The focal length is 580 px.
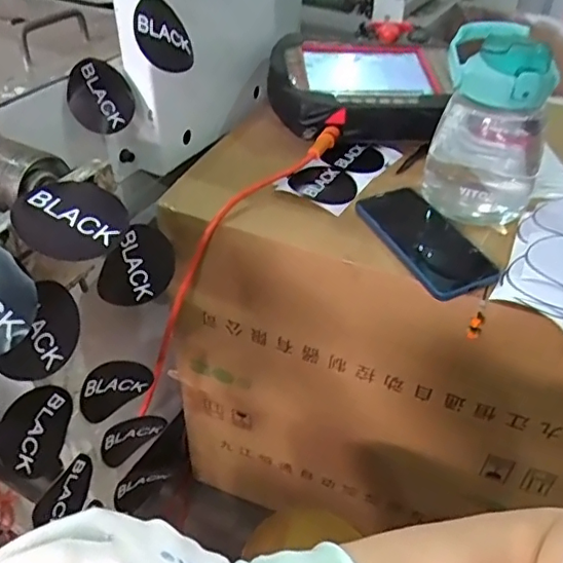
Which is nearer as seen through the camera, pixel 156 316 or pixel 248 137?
pixel 248 137

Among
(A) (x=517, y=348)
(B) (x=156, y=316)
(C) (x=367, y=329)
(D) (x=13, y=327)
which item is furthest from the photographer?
(B) (x=156, y=316)

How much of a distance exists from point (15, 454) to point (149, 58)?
418 mm

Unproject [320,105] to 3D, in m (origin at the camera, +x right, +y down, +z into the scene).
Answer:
(0.047, -0.215, 0.704)

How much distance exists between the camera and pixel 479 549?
326mm

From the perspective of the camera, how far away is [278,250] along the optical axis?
2.003ft

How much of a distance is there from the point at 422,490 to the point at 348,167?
0.444 meters

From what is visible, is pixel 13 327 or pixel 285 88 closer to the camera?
pixel 13 327

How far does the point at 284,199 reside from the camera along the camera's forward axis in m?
0.651

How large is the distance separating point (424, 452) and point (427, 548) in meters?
0.391

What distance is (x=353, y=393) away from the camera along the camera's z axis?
0.687 metres

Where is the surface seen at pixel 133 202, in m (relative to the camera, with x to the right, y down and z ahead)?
(-0.191, -0.101, 0.739)

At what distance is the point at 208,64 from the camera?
731mm

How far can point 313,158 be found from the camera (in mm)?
704

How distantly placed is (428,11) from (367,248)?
30.26 inches

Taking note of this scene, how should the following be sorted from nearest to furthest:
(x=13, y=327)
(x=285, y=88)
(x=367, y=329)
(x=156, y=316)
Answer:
(x=13, y=327), (x=367, y=329), (x=285, y=88), (x=156, y=316)

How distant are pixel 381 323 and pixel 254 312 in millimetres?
157

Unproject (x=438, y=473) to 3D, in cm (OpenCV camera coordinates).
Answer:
(19.6, 24.0, 72.0)

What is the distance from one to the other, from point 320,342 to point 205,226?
185mm

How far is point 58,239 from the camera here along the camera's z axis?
1.283 ft

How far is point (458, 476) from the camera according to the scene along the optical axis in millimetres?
714

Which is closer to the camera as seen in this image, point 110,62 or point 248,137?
point 110,62

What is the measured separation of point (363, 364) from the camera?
654 millimetres
